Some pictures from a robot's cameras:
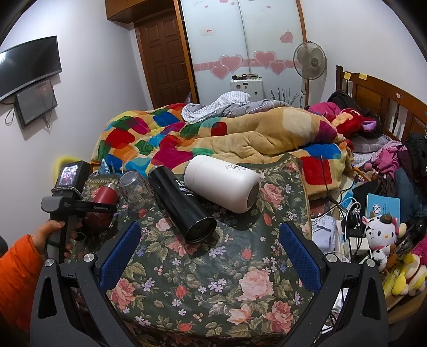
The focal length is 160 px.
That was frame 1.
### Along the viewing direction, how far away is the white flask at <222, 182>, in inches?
11.1

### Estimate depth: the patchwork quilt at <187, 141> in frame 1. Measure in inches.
29.8

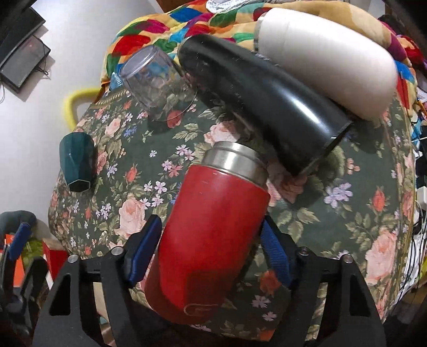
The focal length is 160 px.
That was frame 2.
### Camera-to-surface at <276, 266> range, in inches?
3.0

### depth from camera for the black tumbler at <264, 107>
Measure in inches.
3.8

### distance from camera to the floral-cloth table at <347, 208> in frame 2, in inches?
4.0

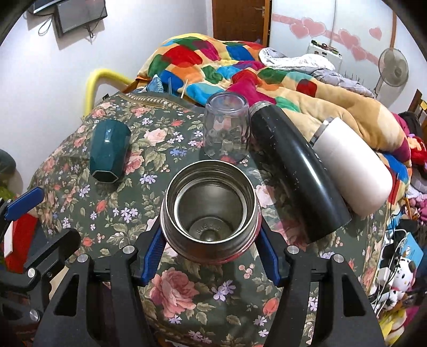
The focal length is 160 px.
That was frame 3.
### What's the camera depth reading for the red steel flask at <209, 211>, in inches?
4.4

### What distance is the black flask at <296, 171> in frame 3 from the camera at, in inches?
6.5

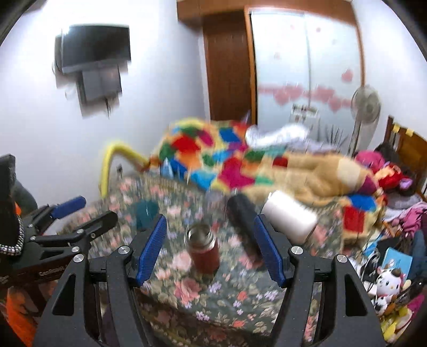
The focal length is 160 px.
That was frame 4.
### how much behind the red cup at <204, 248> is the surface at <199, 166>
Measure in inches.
23.7

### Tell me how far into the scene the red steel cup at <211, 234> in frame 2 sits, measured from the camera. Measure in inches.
3.3

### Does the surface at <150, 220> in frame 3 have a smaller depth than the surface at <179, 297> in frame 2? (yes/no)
no

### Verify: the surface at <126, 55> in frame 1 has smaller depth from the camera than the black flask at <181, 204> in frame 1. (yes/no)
no

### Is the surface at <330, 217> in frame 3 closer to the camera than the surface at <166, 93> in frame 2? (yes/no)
yes

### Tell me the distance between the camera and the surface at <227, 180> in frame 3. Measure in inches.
4.2

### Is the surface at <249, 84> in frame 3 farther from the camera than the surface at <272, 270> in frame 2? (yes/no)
yes

